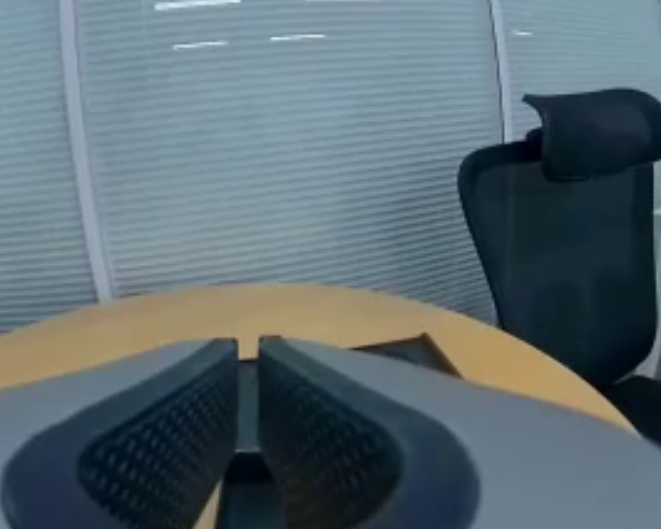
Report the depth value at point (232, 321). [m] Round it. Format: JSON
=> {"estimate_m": 0.65}
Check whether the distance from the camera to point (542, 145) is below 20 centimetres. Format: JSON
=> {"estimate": false}
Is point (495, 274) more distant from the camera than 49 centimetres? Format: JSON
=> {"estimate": true}
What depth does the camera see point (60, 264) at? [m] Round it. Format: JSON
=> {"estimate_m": 0.69}
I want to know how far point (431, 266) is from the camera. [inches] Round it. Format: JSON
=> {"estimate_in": 40}
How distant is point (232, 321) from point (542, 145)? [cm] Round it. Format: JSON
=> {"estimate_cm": 58}
